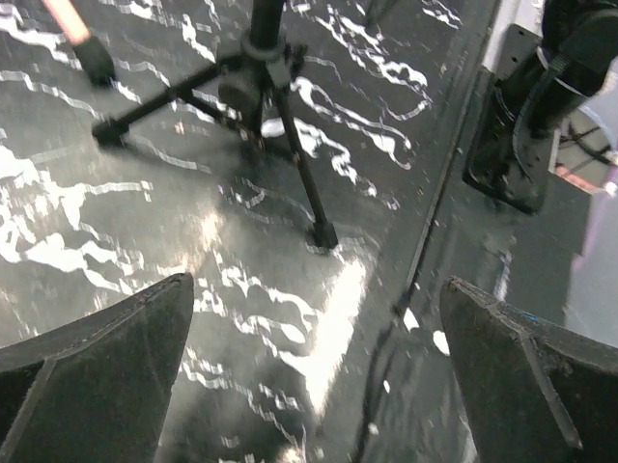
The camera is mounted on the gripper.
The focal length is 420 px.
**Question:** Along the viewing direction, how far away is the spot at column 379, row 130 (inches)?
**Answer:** about 13.0 inches

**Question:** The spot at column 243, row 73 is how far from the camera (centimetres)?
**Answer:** about 21.4 centimetres

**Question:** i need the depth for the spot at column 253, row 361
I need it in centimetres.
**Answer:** about 24.8 centimetres

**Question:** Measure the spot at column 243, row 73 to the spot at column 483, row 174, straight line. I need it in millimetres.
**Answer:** about 213 millimetres

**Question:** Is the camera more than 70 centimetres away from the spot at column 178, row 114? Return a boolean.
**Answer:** false

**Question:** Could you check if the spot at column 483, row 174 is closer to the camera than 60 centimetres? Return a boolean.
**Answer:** true

